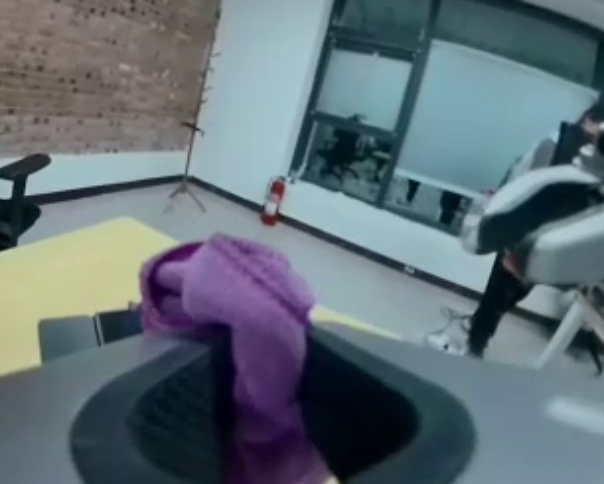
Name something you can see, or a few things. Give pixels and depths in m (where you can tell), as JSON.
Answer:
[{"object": "phone", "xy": [91, 326], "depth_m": 0.194}, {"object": "cloth", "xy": [239, 334]}]

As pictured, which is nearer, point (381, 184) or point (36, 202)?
point (36, 202)

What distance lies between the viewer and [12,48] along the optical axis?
0.985 metres

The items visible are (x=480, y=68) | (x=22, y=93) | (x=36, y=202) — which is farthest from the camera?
(x=480, y=68)

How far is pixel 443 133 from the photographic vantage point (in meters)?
2.458

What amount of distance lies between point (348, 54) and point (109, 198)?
8.313 feet

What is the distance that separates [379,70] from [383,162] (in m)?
0.864

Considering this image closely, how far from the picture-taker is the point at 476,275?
251.4 centimetres

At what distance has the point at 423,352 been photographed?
0.086 m

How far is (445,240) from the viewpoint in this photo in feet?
8.330

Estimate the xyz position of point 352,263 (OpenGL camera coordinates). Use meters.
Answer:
(0.416, -0.183, -2.518)

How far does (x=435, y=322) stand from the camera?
2014 millimetres

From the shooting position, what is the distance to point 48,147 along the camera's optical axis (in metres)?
1.517

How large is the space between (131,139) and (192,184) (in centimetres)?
93.0

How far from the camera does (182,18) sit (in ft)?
6.621

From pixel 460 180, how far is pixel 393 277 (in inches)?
41.18

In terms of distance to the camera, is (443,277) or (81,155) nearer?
(81,155)

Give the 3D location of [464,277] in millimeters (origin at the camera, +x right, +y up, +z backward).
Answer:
(1416, -339, -2545)
